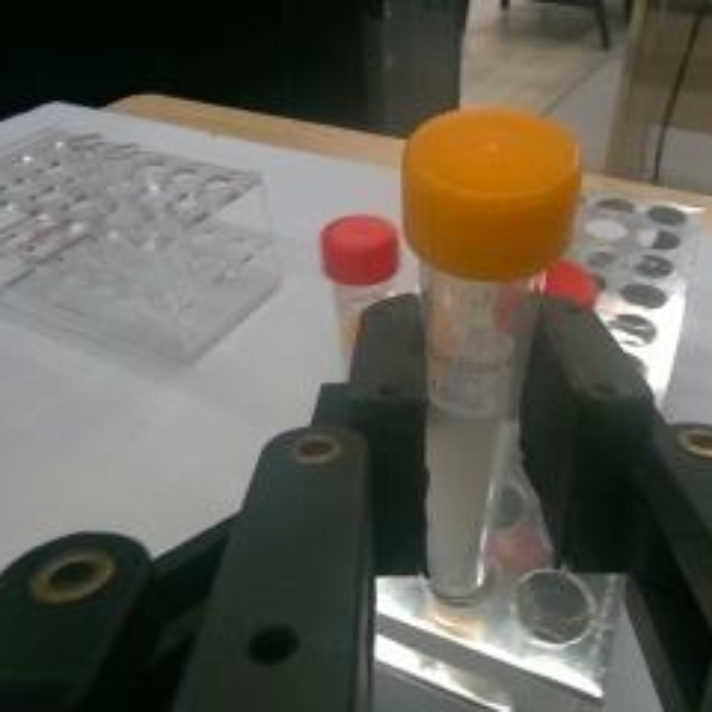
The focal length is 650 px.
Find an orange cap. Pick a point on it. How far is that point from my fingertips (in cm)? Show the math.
Where the fingertips would meet: at (477, 393), depth ~ 11.2 cm
Orange cap: at (490, 161), depth ~ 6.7 cm
Ahead = object depth - fingertip depth = 6.7 - 11.2 = -4.5 cm
Right of the fingertips ~ -0.2 cm
Down from the fingertips ~ -2.7 cm
Distance = sqrt(ahead**2 + right**2 + down**2) = sqrt((-4.5)**2 + (-0.2)**2 + (-2.7)**2) = 5.3 cm
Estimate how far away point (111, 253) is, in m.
0.320
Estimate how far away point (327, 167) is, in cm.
51.8
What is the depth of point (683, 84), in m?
1.416
